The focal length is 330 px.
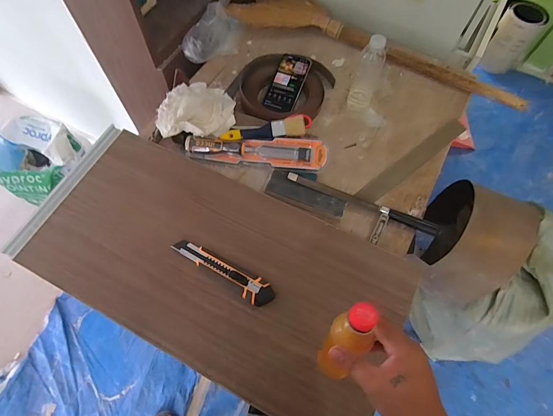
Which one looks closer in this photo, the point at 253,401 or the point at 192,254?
the point at 253,401

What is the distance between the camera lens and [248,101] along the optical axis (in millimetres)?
802

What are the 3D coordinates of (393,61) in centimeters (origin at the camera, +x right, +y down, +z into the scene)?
(31.8, -39.7, 88.3)

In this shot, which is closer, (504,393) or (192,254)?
(192,254)

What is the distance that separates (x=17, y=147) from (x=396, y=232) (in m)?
1.276

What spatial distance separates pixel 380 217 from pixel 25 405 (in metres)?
1.390

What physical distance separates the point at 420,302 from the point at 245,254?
0.757 metres

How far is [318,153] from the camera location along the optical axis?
0.714 metres

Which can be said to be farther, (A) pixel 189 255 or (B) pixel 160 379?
(B) pixel 160 379

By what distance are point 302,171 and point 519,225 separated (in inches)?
22.77

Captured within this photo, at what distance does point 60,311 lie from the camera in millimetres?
1300

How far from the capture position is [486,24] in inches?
39.57

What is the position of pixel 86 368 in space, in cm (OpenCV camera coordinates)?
(-70.7, 59.7, 121.2)

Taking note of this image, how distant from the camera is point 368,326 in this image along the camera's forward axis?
35.9 cm

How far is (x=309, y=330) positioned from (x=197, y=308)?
200 mm

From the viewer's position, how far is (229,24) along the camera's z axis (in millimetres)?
898

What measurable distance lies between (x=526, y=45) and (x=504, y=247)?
66.53 inches

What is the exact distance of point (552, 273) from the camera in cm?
88.6

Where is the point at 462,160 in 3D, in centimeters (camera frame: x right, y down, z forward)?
(98.8, -25.2, 173.2)

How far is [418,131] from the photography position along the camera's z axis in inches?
31.30

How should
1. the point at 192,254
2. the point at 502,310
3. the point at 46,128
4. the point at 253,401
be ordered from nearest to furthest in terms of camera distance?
the point at 253,401 < the point at 192,254 < the point at 502,310 < the point at 46,128

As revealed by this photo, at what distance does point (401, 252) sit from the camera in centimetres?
66.1

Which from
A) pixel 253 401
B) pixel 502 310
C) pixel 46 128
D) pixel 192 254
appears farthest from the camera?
pixel 46 128
